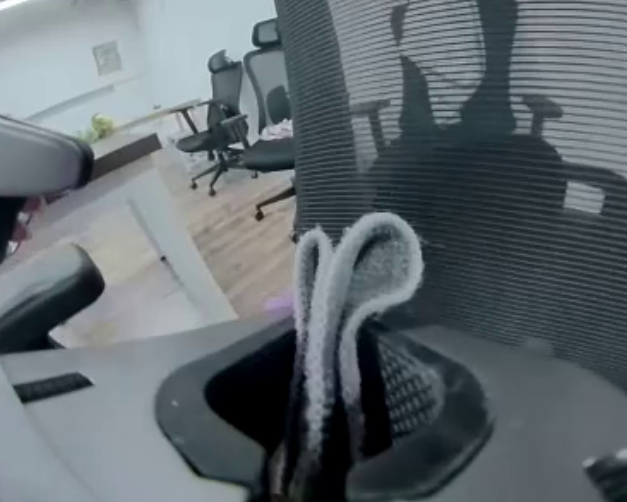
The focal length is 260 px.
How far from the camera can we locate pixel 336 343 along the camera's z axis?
0.089 m

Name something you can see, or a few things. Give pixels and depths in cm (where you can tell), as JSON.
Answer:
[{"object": "cloth", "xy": [346, 295], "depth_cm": 9.1}, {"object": "mesh backrest", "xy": [559, 139]}]

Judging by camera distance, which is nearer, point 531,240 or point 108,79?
point 531,240

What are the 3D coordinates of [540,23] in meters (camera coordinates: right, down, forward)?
(0.117, -0.109, 0.069)

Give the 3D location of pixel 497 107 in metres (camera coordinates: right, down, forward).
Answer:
(0.100, -0.073, 0.105)

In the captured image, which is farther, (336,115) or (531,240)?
(336,115)

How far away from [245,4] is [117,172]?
1.956 m

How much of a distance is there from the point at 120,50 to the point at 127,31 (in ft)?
1.176

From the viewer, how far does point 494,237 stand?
136mm

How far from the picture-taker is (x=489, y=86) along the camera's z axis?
0.334 feet

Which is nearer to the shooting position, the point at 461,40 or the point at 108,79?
the point at 461,40

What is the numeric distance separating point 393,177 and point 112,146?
39.8 centimetres

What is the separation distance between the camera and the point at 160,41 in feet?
8.350

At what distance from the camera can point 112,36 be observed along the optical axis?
2800mm

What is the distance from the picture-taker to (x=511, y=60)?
88mm

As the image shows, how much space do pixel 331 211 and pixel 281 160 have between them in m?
0.978

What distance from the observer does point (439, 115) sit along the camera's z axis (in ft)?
0.418

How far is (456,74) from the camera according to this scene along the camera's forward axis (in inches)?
4.33
